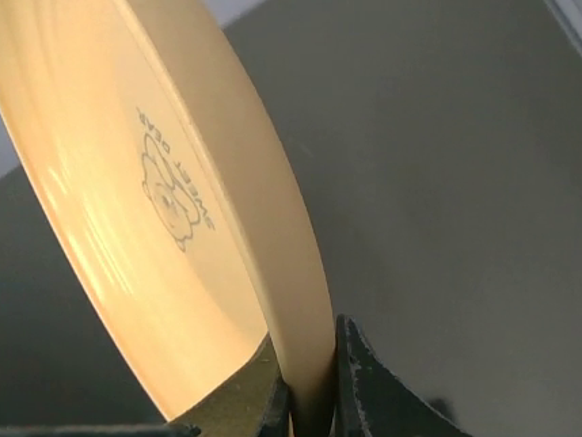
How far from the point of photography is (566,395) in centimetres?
29.0

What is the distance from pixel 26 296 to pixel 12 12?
409 mm

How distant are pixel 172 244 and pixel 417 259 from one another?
208mm

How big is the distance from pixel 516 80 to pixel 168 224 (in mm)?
280

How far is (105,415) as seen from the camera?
0.45 meters

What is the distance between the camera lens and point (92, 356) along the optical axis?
471mm

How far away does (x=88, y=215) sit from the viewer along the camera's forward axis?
0.23 m

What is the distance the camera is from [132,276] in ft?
0.74

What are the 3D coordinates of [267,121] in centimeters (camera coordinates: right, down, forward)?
(-0.4, -1.7, 9.7)

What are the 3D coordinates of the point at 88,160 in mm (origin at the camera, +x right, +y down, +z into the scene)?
(-79, -22, 216)

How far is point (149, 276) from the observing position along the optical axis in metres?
0.22

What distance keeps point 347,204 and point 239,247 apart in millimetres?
313

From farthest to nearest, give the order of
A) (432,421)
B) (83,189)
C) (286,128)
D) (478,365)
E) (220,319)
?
1. (286,128)
2. (478,365)
3. (83,189)
4. (220,319)
5. (432,421)

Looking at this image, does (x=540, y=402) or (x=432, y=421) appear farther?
(x=540, y=402)

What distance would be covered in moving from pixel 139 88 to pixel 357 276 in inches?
9.67

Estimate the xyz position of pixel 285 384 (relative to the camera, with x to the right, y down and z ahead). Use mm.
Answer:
(-1, 30, 94)

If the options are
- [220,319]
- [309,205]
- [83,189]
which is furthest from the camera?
[309,205]

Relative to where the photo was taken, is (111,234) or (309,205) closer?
(111,234)

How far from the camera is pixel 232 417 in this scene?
7.9cm

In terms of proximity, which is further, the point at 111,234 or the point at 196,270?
the point at 111,234

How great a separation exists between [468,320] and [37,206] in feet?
1.47

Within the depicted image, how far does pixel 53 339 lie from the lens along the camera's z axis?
0.50 m

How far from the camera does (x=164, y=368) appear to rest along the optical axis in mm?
221
